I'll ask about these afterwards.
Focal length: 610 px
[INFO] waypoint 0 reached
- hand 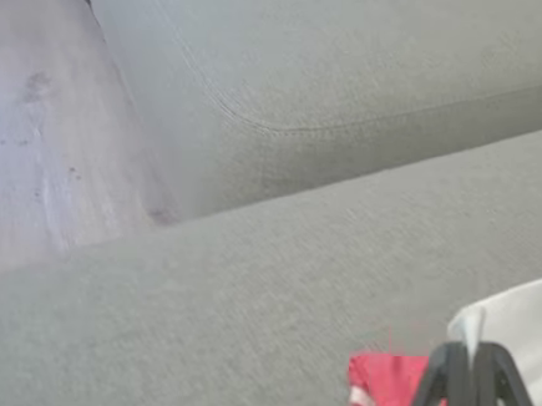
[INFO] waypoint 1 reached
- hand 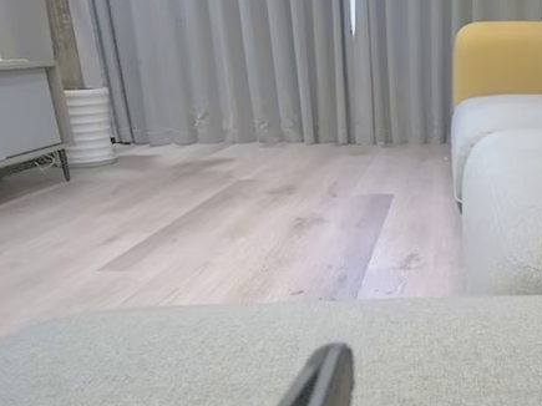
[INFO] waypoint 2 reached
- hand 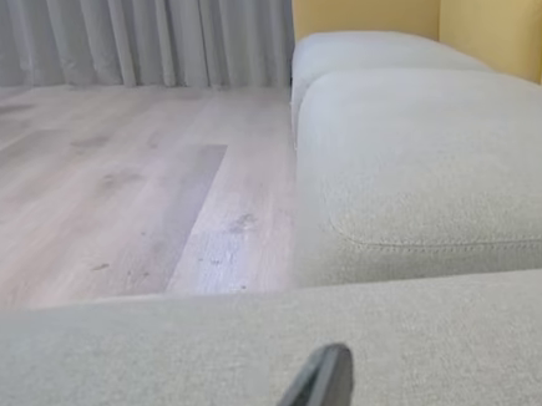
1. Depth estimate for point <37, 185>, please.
198cm or so.
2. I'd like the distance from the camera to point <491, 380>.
Looks like 24cm.
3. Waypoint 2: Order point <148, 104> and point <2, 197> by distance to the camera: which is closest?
That would be point <2, 197>.
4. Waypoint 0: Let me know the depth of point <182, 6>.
The depth is 75cm.
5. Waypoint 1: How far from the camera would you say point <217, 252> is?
189cm from the camera.
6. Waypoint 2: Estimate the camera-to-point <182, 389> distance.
The camera is 27cm from point <182, 389>.
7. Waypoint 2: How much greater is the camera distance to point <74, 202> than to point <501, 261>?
I'd say 129cm.
